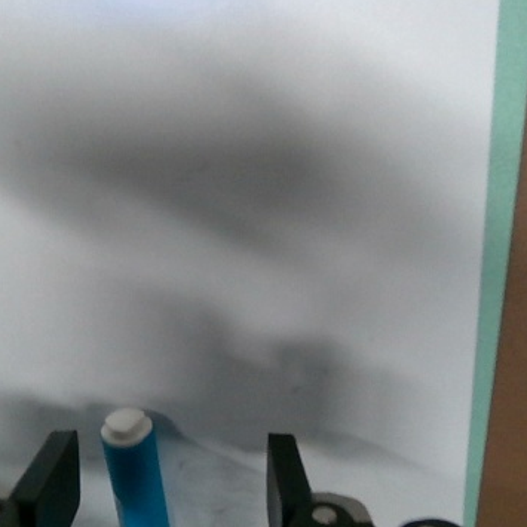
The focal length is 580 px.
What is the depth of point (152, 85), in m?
0.148
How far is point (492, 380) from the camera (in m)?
0.170
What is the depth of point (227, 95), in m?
0.148
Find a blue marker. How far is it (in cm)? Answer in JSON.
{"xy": [129, 443], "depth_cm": 16.4}
